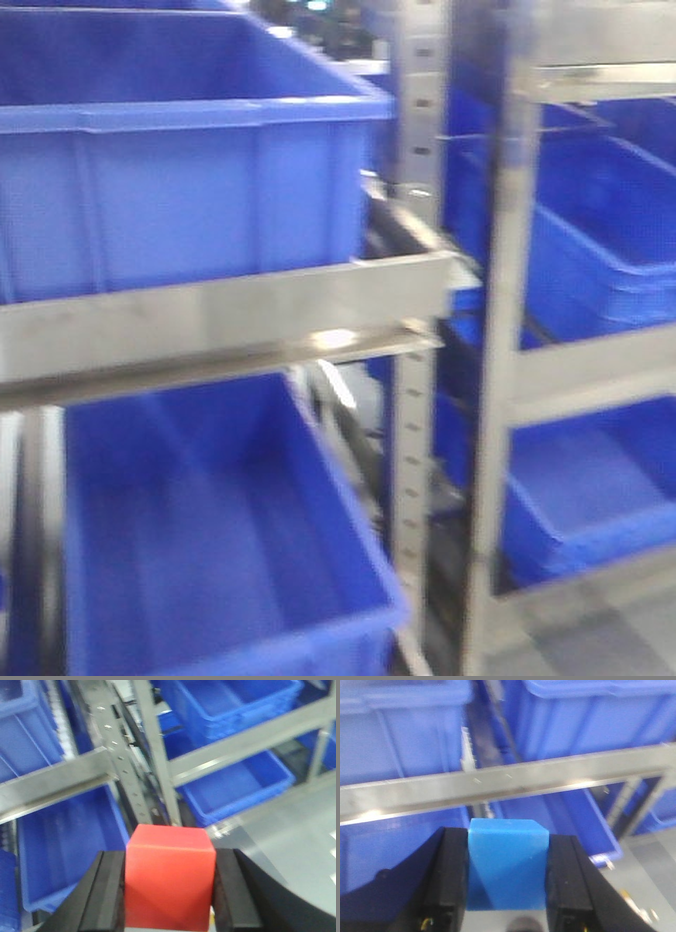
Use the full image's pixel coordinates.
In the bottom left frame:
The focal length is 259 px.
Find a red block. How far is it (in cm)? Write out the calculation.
Location: (169, 877)
Edges: (125, 874), (213, 880)
Span in the image = √((213 - 125)² + (880 - 874)²) = 88 px
Physical span ≈ 3.3 cm
Depth = focal length × physical span / span in the image = 259 × 3.3 / 88 = 9.7 cm
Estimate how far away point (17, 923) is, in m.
0.87
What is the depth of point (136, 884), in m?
0.10
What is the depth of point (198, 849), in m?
0.10
